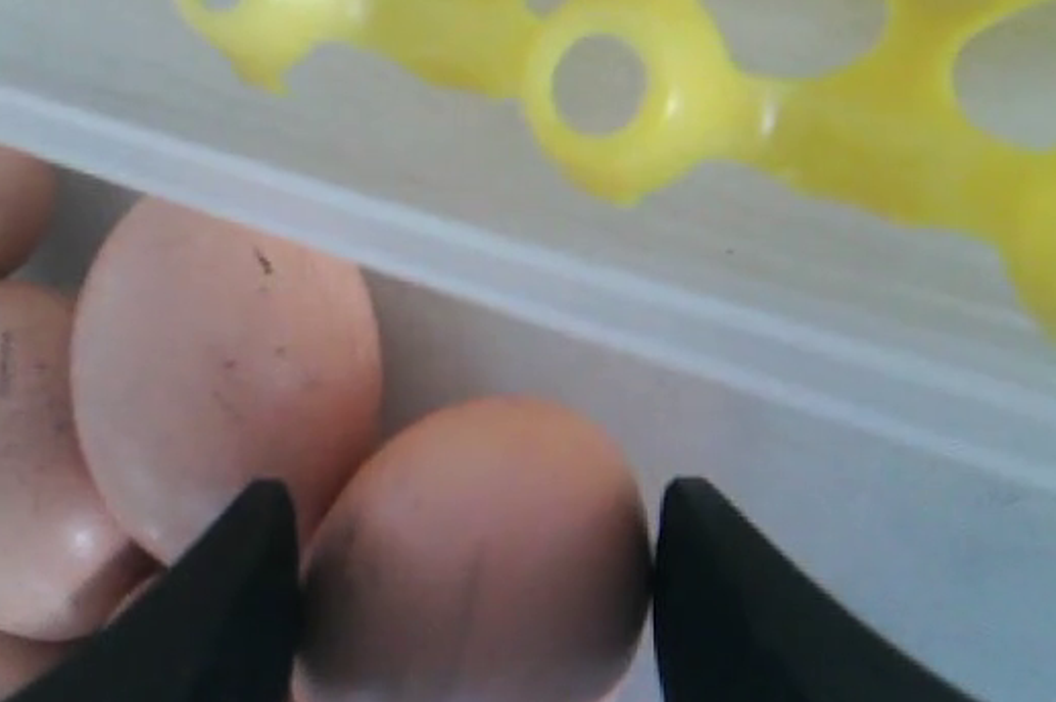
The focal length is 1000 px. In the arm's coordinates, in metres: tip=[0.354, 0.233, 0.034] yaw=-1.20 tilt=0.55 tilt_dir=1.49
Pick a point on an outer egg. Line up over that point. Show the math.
Outer egg: pixel (466, 592)
Spot straight below the gripper: (480, 551)
Error right in the image ≈ 0.004 m
Error up in the image ≈ 0.000 m
Image right, in the arm's axes = (cos(yaw), sin(yaw)) = (cos(-1.20), sin(-1.20)) = (0.362, -0.932)
Image up, in the arm's axes = (-sin(yaw), cos(yaw)) = (0.932, 0.362)
Move = error right × image right + error up × image up = 0.004 × (0.362, -0.932) + 0.000 × (0.932, 0.362) = (0.001, -0.004) m
Goal = tip + move = (0.354, 0.233) + (0.001, -0.004) = (0.355, 0.229) m
Length of the move = √(0.001² + (-0.004)²) = 0.004 m
Lined up before the move (within 0.02 m)? 0.004 < 0.02, so yes
